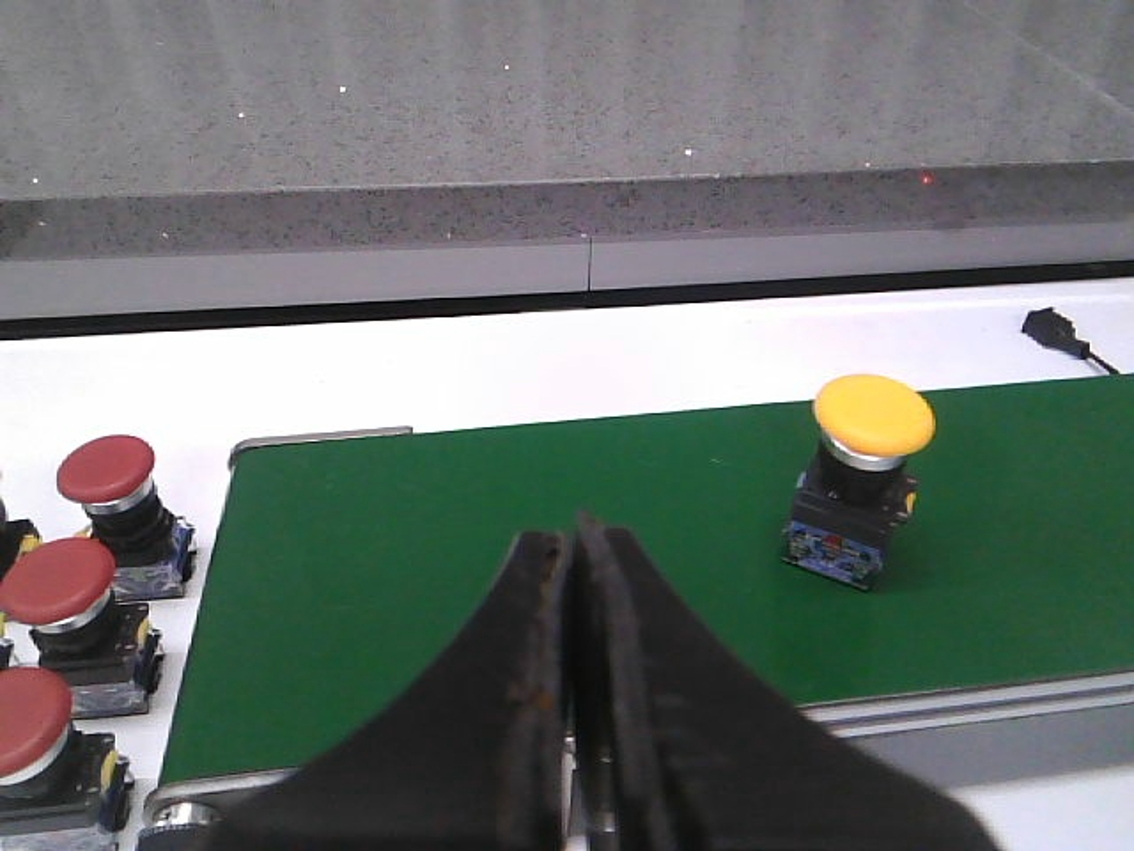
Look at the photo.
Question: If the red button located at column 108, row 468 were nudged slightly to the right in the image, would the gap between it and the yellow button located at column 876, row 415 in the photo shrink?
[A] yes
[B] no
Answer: [A] yes

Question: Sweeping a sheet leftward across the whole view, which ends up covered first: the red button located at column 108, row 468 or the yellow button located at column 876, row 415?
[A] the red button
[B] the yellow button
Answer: [B] the yellow button

